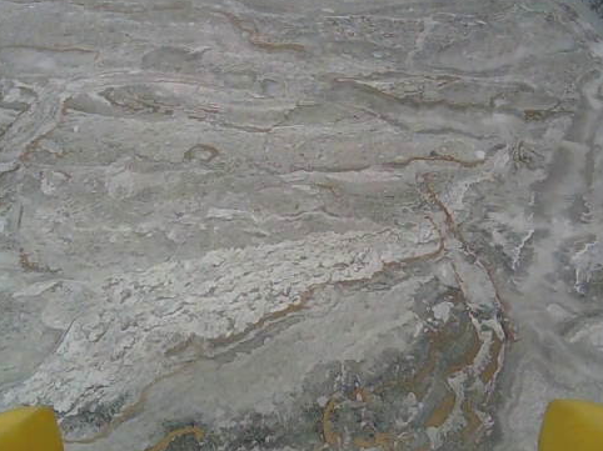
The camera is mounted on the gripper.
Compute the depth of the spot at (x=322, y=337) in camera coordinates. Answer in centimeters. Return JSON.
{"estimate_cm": 16.2}
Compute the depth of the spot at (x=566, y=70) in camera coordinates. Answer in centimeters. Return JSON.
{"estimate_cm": 26.7}
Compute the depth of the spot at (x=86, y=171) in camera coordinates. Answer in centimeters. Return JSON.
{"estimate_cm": 20.7}
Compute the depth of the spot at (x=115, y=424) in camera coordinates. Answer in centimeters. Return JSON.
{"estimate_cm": 14.1}
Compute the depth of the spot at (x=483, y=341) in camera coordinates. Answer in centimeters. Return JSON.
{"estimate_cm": 16.3}
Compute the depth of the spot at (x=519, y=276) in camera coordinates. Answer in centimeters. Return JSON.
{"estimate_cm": 18.0}
